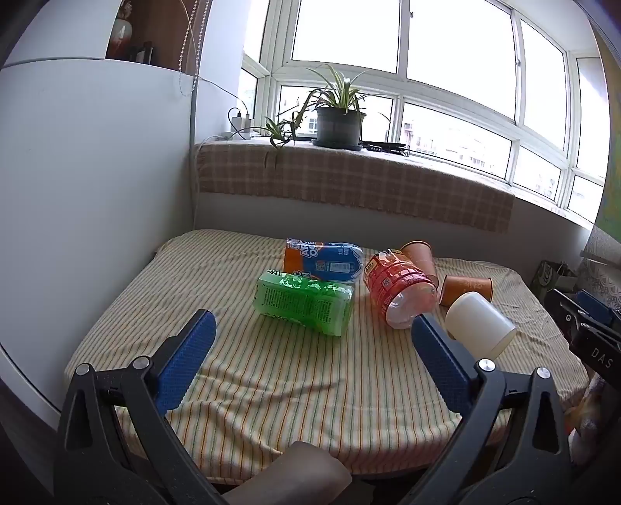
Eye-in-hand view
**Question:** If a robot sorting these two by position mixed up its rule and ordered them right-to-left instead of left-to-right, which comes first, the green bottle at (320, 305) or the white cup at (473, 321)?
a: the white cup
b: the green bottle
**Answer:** a

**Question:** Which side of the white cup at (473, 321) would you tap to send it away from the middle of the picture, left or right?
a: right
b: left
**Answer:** b

